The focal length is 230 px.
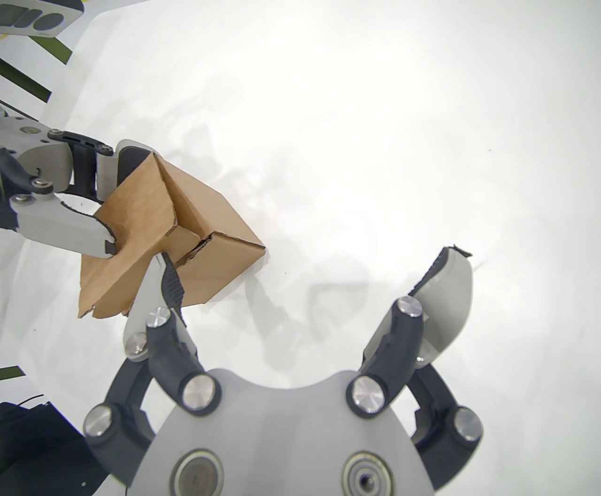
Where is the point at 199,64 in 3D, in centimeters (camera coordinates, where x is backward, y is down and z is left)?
(-26.3, -21.3, 10.8)

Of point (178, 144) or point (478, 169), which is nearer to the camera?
point (478, 169)

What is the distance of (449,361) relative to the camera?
0.151 meters

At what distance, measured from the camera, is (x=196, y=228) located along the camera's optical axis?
0.132 meters

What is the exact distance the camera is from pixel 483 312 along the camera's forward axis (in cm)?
14.9

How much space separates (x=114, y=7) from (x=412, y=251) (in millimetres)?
612

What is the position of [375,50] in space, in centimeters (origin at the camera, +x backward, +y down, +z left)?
(-20.1, -18.2, -8.3)

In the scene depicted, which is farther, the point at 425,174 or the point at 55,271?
the point at 55,271

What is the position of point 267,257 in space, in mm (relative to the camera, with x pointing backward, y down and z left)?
(-201, 16, 20)

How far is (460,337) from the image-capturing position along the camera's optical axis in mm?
151

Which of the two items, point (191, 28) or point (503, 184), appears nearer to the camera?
point (503, 184)

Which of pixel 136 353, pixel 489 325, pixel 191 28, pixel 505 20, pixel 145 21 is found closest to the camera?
pixel 136 353

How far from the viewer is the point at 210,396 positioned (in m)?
0.053

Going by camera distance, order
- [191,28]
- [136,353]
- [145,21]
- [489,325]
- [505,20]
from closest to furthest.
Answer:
1. [136,353]
2. [489,325]
3. [505,20]
4. [191,28]
5. [145,21]

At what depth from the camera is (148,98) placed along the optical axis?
10.99 inches

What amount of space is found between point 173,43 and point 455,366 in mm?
467

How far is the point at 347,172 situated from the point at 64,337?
0.380 meters

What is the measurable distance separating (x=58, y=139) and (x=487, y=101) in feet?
1.067

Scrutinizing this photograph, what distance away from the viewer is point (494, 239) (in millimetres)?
153

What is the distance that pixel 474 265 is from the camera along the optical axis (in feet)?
0.508

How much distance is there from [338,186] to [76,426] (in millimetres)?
399

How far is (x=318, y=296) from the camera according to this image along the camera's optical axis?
18.4cm

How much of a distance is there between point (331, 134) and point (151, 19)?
13.99 inches
